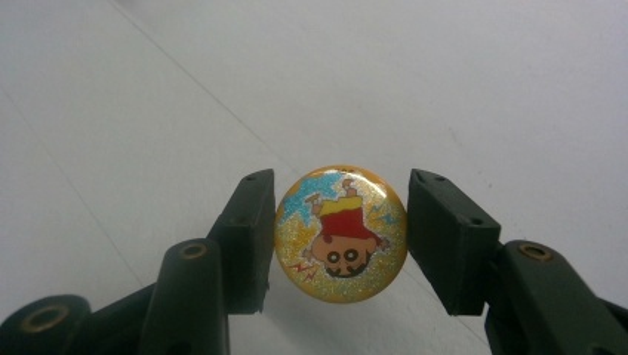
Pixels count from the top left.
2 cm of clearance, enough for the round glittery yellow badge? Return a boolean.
false

